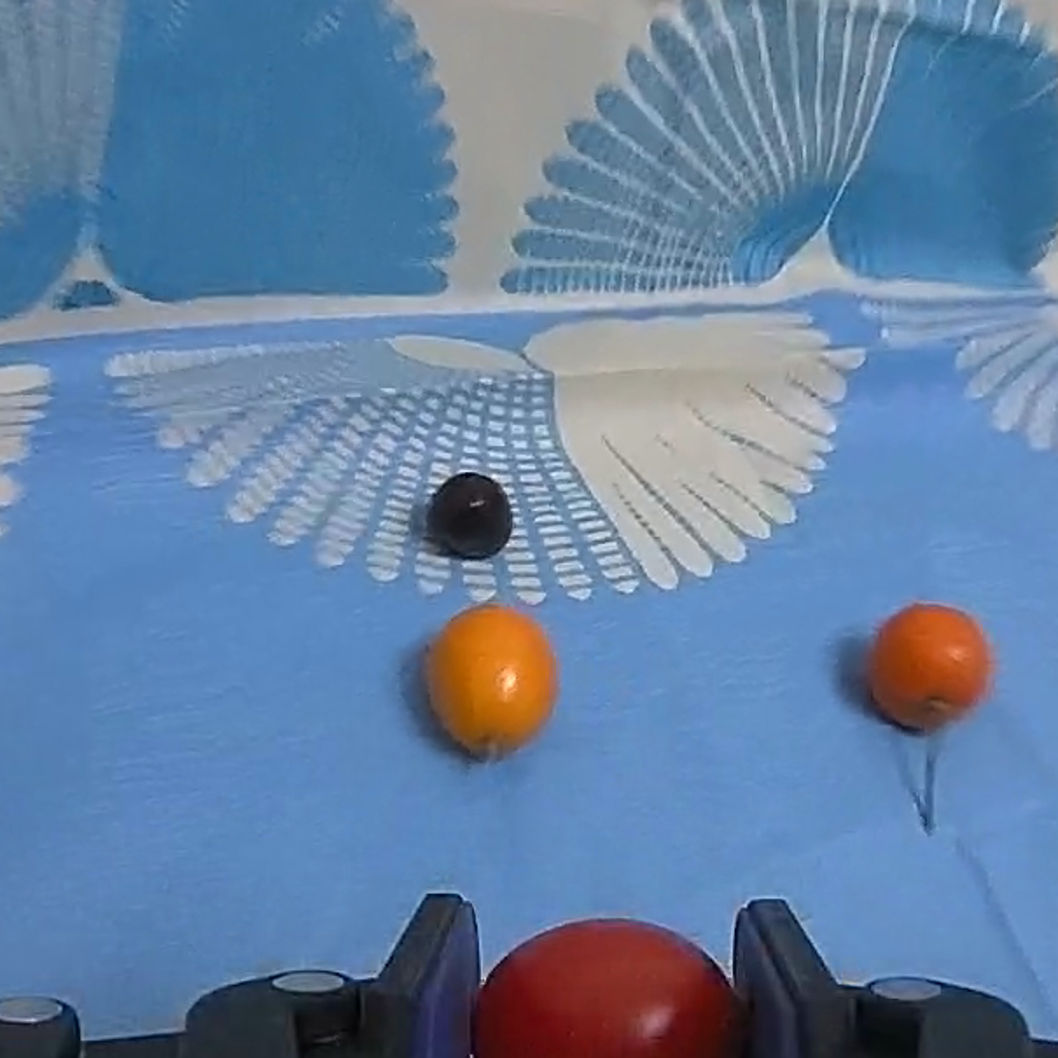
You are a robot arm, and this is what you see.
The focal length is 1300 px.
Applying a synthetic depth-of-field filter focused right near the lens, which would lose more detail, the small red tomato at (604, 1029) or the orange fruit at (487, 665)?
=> the orange fruit
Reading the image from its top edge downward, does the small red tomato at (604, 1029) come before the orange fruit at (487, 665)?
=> no
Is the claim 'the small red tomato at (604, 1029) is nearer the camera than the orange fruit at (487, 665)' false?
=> no
